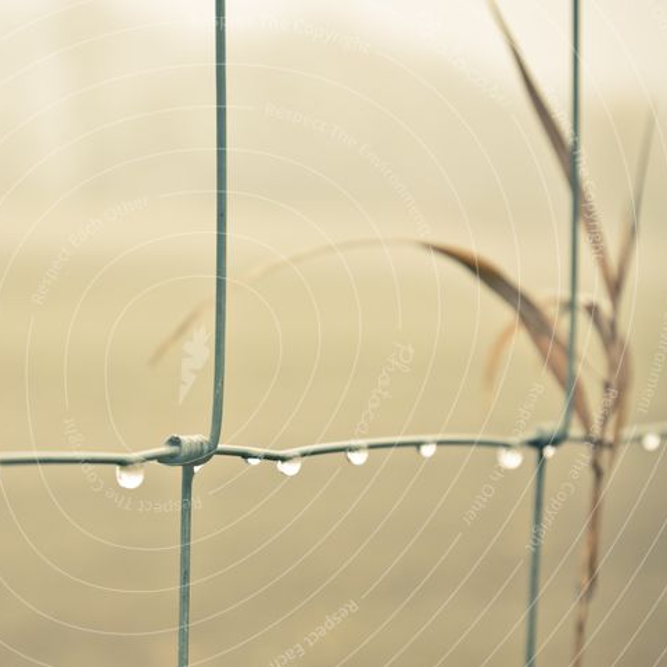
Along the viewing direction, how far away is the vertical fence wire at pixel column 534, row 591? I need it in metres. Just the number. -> 0.46
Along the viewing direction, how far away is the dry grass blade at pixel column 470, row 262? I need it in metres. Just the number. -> 0.44
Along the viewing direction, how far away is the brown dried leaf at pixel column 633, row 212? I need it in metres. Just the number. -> 0.46
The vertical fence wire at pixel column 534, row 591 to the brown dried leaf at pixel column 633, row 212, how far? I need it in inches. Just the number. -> 5
